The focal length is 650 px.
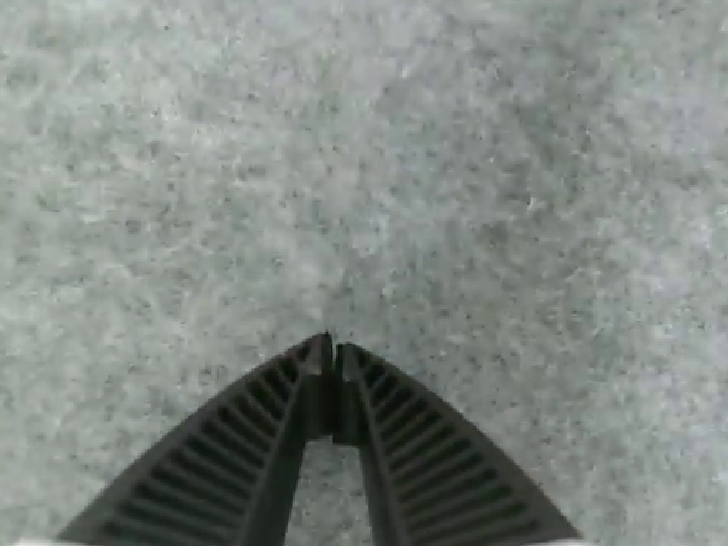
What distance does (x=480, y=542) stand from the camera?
3.15 inches

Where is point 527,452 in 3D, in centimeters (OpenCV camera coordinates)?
(3.3, 3.6, 13.4)

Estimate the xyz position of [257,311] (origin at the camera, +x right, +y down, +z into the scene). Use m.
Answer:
(-0.022, 0.008, 0.132)

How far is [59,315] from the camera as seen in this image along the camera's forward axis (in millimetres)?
130

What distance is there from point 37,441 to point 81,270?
3.4cm

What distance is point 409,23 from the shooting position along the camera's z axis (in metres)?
0.139

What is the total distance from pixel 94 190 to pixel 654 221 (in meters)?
0.118

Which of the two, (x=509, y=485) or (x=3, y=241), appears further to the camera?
(x=3, y=241)

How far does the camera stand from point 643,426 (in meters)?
0.136

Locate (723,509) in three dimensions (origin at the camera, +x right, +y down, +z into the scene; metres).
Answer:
(0.073, 0.048, 0.134)

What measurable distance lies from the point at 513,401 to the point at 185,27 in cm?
10.4

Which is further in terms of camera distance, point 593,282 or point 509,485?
point 593,282

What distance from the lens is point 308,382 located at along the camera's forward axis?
113 mm

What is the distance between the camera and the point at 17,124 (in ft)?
0.432

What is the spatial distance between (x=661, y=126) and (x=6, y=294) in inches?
5.56

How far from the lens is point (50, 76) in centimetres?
13.3

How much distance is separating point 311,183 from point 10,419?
0.075 meters

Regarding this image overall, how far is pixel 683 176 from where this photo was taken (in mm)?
140

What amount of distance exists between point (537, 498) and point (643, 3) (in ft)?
0.369

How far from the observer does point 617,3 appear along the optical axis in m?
0.142
